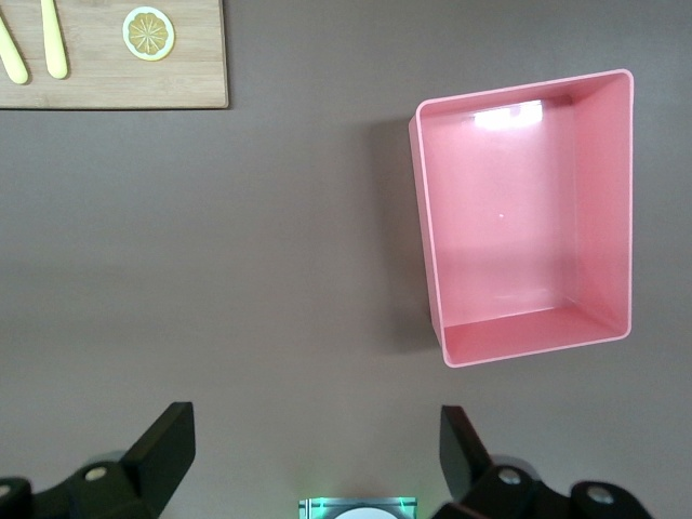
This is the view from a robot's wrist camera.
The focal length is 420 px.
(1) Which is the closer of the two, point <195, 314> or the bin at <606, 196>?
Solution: the bin at <606, 196>
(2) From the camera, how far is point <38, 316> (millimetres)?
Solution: Looks like 587 millimetres.
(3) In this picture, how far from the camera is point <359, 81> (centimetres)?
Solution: The camera is 53.3 centimetres from point <359, 81>.
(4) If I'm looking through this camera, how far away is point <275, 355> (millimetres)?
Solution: Approximately 616 millimetres.
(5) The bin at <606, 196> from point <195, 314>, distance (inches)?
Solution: Close to 22.3 inches.
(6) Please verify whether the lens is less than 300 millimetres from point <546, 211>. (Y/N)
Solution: N
